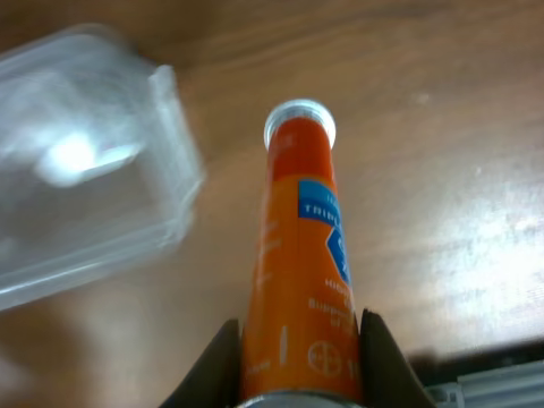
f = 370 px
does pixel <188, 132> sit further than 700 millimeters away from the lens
No
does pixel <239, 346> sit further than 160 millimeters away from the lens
No
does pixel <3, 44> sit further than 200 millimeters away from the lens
Yes
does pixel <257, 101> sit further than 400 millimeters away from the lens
No
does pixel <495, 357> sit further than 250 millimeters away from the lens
Yes
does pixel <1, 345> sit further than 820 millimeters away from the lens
No
